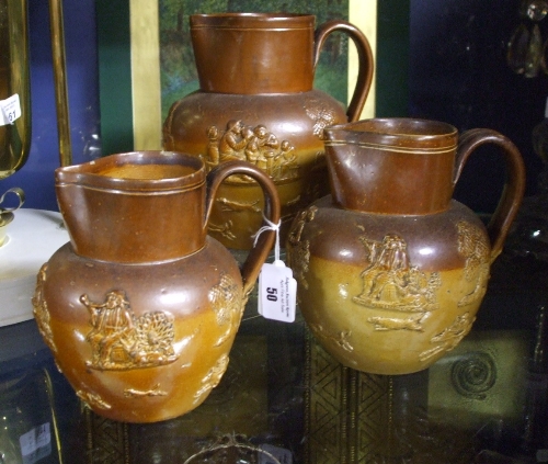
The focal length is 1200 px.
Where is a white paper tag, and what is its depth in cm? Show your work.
Pixel: (277, 292)
Endpoints: (274, 261), (282, 321)
Apparent size = sqrt((282 - 274)^2 + (321 - 261)^2) = 61 px
Physical size ≈ 4.2 cm
Distance from the camera = focal length * physical size / apparent size = 1200 * 4.2 / 61 = 82.6 cm
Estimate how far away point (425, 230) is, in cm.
79.3
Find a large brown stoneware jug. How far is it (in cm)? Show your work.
Pixel: (145, 283)
Endpoints: (127, 421), (160, 151)
Apparent size = sqrt((160 - 127)^2 + (421 - 151)^2) = 272 px
Physical size ≈ 16.7 cm
Distance from the camera = focal length * physical size / apparent size = 1200 * 16.7 / 272 = 73.7 cm
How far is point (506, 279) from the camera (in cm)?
98.3
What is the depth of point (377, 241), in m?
0.786
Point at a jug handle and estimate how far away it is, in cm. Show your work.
Pixel: (510, 184)
Endpoints: (484, 128), (500, 252)
Apparent size = sqrt((500 - 484)^2 + (252 - 128)^2) = 125 px
Physical size ≈ 8.8 cm
Distance from the camera = focal length * physical size / apparent size = 1200 * 8.8 / 125 = 84.5 cm
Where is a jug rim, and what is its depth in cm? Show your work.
Pixel: (133, 183)
Endpoints: (55, 174), (204, 170)
Apparent size = sqrt((204 - 55)^2 + (174 - 170)^2) = 149 px
Physical size ≈ 9.2 cm
Distance from the camera = focal length * physical size / apparent size = 1200 * 9.2 / 149 = 74.1 cm
